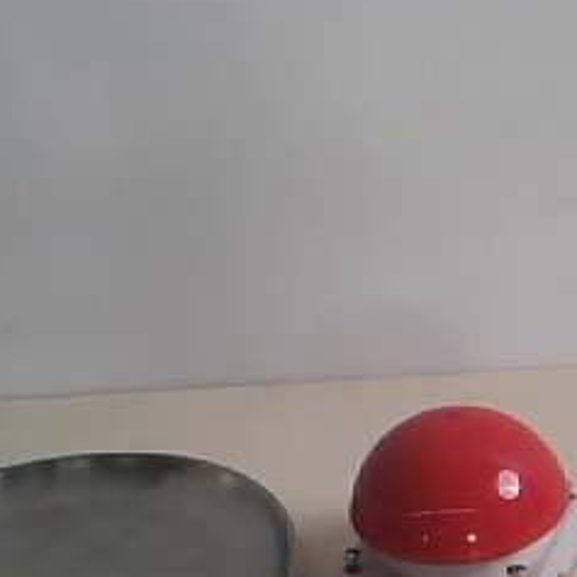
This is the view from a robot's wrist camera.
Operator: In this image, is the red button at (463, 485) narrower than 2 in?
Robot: No
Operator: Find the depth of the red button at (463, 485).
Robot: The red button at (463, 485) sits about 465 mm away.
